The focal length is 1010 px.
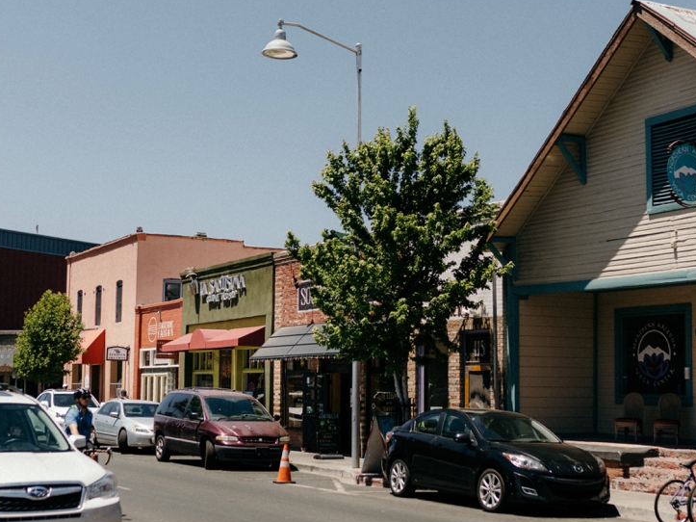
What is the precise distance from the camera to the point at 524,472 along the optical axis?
46.2ft

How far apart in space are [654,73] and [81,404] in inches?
455

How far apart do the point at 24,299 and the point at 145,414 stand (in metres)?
49.3

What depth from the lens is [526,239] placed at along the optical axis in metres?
20.7

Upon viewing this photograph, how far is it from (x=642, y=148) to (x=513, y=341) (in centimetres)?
483

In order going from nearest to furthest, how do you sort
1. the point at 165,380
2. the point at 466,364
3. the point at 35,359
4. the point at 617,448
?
the point at 617,448 → the point at 466,364 → the point at 165,380 → the point at 35,359

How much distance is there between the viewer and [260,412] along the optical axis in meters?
23.0

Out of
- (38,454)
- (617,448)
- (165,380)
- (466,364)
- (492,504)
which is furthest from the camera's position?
(165,380)

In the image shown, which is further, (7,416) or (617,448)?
(617,448)

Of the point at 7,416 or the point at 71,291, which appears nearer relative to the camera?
the point at 7,416

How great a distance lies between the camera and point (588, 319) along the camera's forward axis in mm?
21935

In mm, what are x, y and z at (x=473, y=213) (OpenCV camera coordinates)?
(2558, -974, 20509)

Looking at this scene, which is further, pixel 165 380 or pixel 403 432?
pixel 165 380

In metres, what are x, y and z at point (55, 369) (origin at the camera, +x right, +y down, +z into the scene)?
(-13.43, 4.97, 46.37)

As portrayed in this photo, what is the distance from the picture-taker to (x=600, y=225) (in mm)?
19036

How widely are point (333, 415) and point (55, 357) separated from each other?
24.0 m

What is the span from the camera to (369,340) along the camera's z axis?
19.7 meters

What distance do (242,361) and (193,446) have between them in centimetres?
1030

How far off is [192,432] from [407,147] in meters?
8.01

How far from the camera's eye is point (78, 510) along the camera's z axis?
8.23 metres

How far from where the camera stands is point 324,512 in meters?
14.1

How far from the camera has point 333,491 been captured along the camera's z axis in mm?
17475

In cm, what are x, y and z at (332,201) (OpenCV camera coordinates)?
(-32, -122, 2068)
